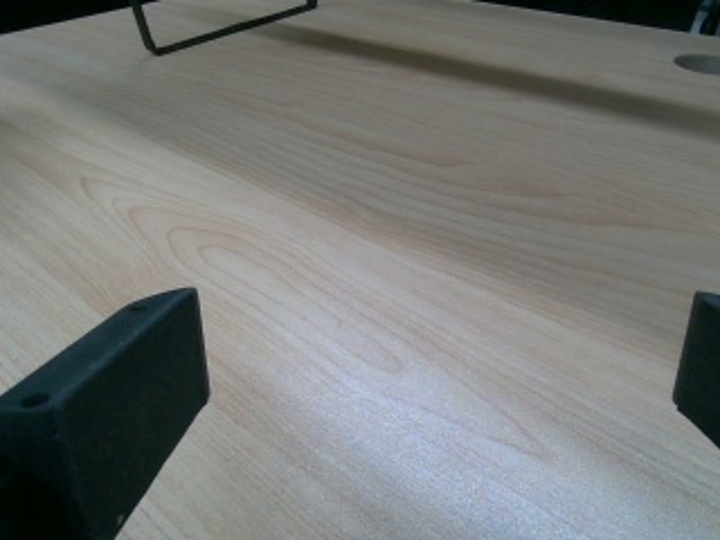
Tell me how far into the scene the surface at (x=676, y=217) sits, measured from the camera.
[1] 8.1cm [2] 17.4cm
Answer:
[2]
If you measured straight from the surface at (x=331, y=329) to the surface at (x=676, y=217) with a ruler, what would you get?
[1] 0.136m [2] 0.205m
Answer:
[1]
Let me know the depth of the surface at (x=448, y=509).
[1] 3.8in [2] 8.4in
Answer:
[1]
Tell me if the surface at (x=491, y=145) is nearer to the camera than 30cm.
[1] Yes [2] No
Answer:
[1]
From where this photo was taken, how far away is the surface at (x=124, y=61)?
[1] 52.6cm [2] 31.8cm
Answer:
[2]
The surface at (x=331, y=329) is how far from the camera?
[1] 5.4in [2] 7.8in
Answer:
[1]
